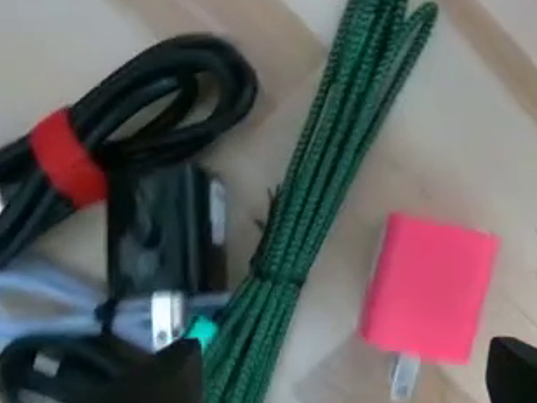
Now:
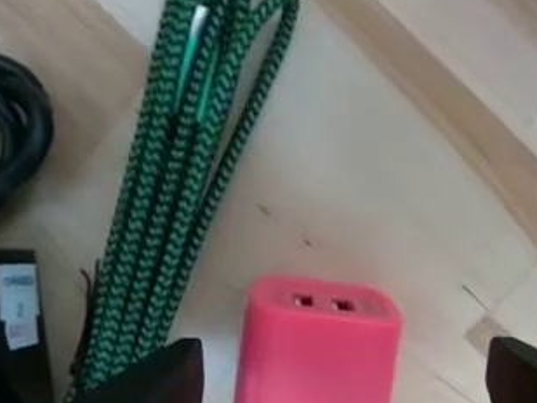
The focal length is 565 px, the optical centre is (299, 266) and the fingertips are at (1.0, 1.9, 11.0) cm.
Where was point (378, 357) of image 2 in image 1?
[478, 263]
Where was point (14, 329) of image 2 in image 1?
[216, 228]
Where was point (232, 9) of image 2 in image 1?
[392, 16]
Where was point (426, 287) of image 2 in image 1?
[510, 231]
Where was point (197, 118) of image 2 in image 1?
[362, 88]
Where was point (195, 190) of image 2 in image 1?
[358, 136]
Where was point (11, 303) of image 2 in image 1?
[216, 209]
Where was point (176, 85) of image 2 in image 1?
[353, 63]
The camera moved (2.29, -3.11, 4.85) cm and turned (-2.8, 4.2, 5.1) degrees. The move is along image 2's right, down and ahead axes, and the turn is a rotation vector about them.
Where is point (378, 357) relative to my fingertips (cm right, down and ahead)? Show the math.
Match in image 1: (478, 263)
Lens distortion: small
Without the rotation = (478, 263) rotated by (2.8, -4.2, -5.1) degrees = (432, 222)
Shift in y = 222 - 357 = -135 px
Pixels from centre = 222 - 266 = -44 px
Depth = (focal length * move down - pixels from centre * move ahead) / shift = (565 * (-3.11) - (-44) * 4.85) / (-135) = (-1757.15 - (-213.4)) / (-135) = -1543.75 / (-135) = 11.4 cm
Right of the camera = (x - centre x) * depth / focal length = (378 - 299) * 11.4 / 565 = 1.6 cm
Down from the camera = (y - centre y) * depth / focal length = (357 - 266) * 11.4 / 565 = 1.8 cm
Offset = (right, down, depth) - fingertips = (1.6, 1.8, 11.4) - (1.0, 1.9, 11.0) = (0.6, -0.1, 0.4) cm
Would the fingertips close on that exact spot? maybe
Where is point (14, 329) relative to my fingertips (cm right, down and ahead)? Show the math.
Match in image 1: (216, 228)
Lens distortion: small
Without the rotation = (216, 228) rotated by (2.8, -4.2, -5.1) degrees = (168, 209)
Shift in x = 168 - 14 = 154 px
Pixels from centre = 168 - 299 = -131 px
Depth = (focal length * move right - pixels from centre * move ahead) / shift = (565 * 2.29 - (-131) * 4.85) / 154 = (1293.85 - (-635.35)) / 154 = 1929.2 / 154 = 12.5 cm
Right of the camera = (x - centre x) * depth / focal length = (14 - 299) * 12.5 / 565 = -6.3 cm
Down from the camera = (y - centre y) * depth / focal length = (329 - 266) * 12.5 / 565 = 1.4 cm
Offset = (right, down, depth) - fingertips = (-6.3, 1.4, 12.5) - (1.0, 1.9, 11.0) = (-7.3, -0.5, 1.5) cm
Would the fingertips close on that exact spot? no
